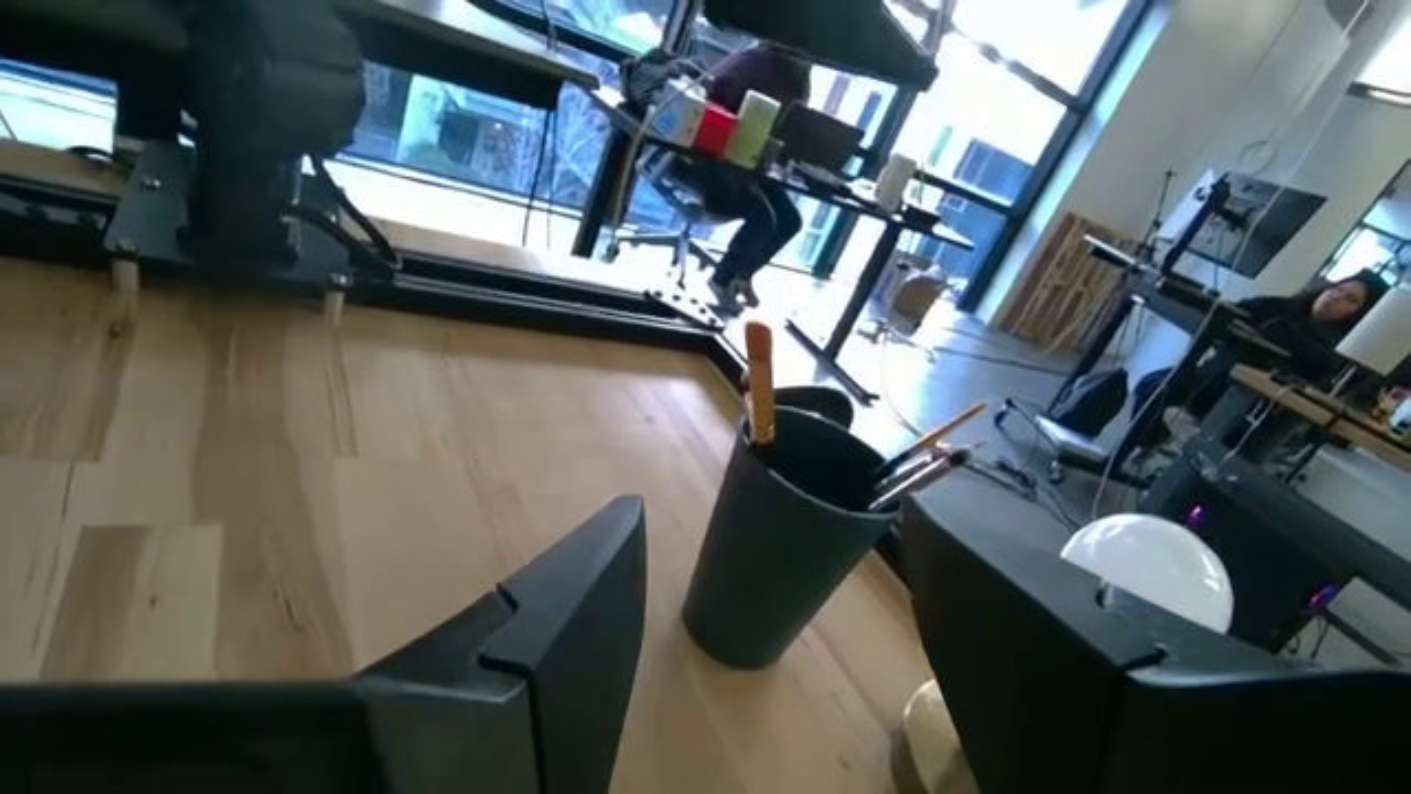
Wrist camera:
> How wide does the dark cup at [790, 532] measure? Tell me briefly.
The real width of the dark cup at [790, 532] is roughly 6.6 cm.
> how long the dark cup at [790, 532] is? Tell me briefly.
Taking its longest dimension, the dark cup at [790, 532] measures about 12.1 cm.
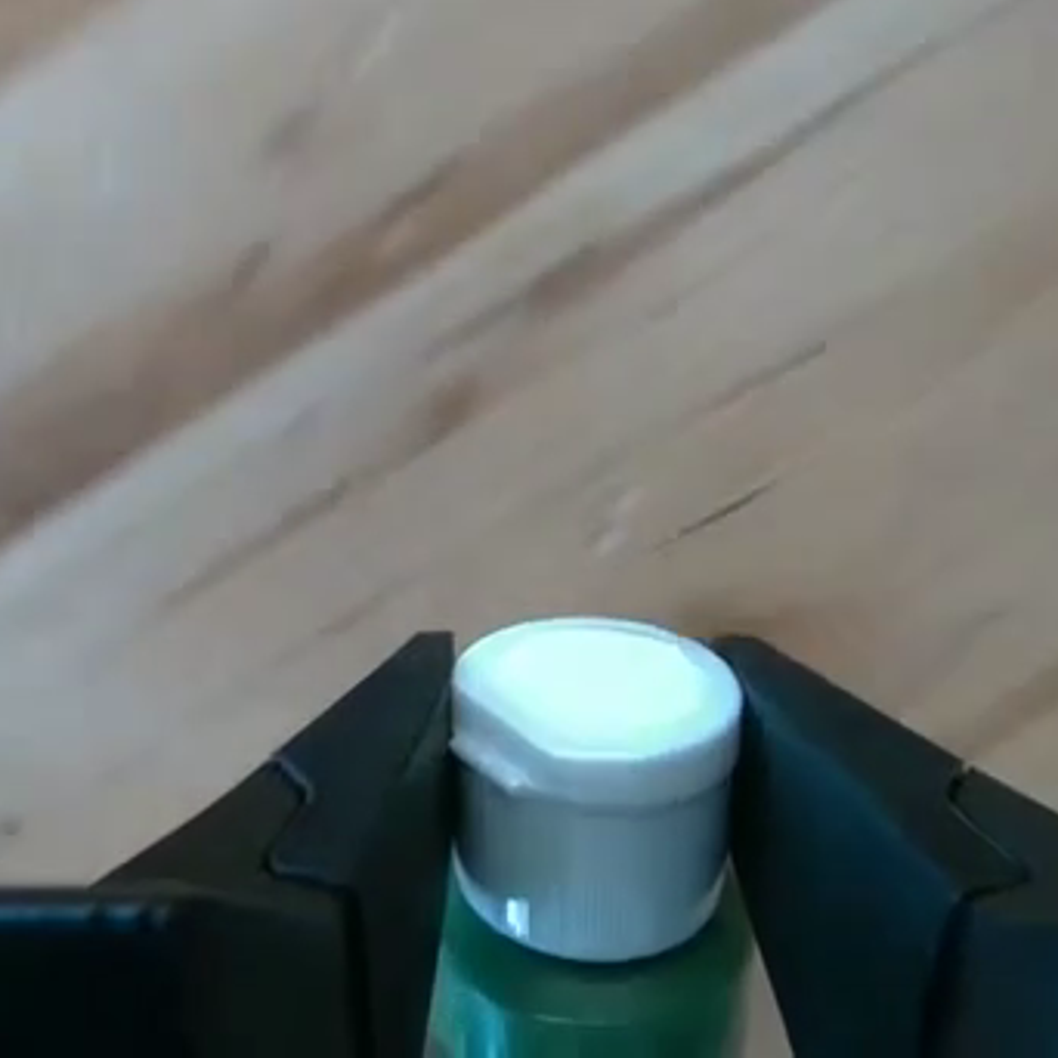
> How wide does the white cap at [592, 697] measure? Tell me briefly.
The real width of the white cap at [592, 697] is roughly 2.3 cm.
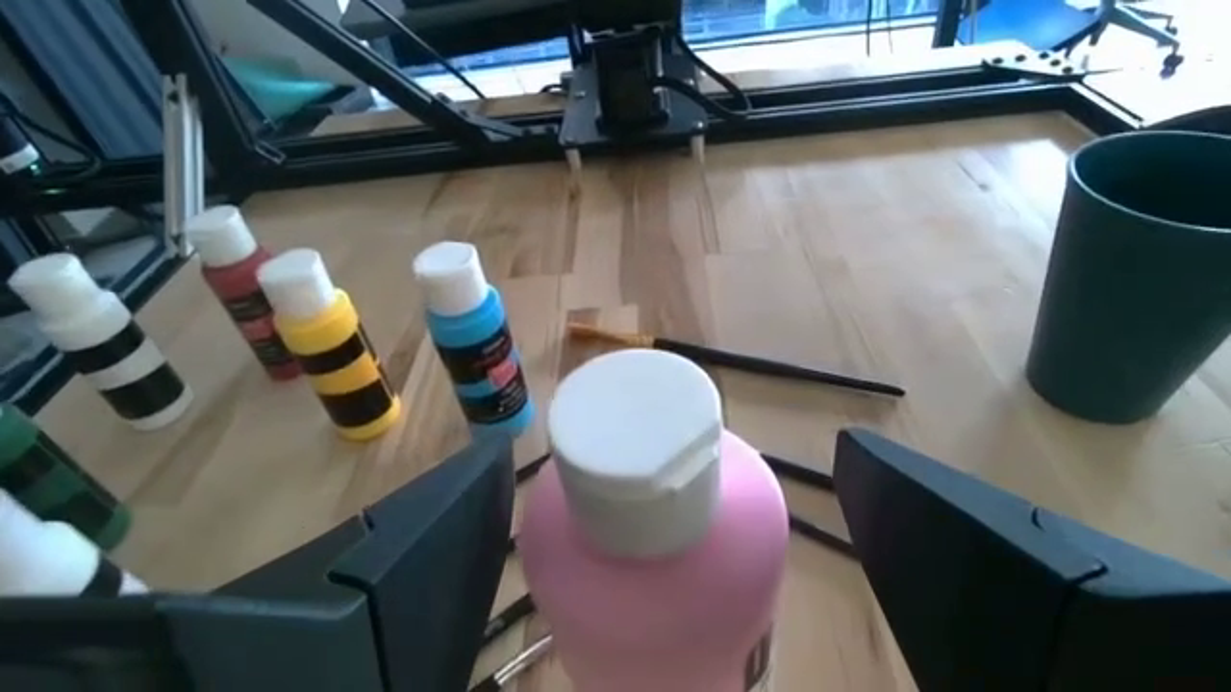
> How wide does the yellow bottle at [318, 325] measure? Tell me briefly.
The real width of the yellow bottle at [318, 325] is roughly 3.1 cm.
